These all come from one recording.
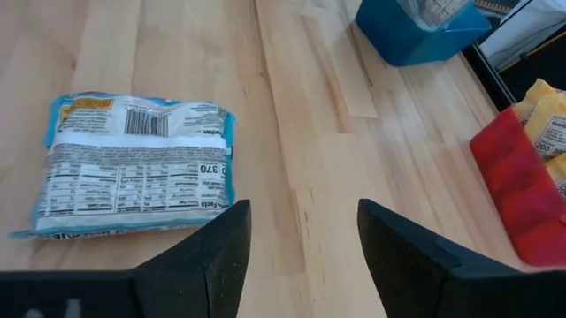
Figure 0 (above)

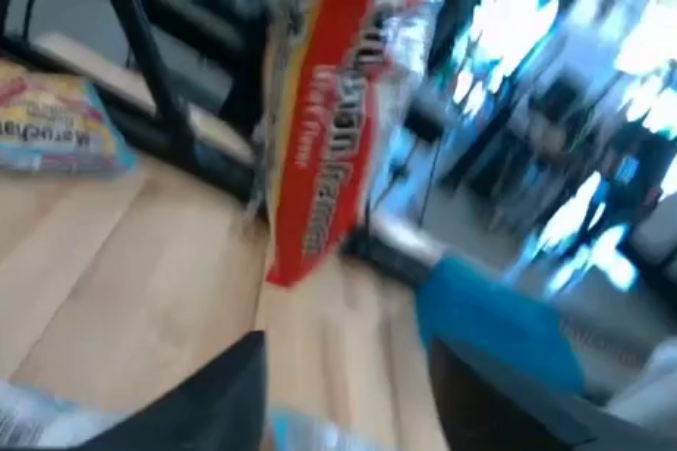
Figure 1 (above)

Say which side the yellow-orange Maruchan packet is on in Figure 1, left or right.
left
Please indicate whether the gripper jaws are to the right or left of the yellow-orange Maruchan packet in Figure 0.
left
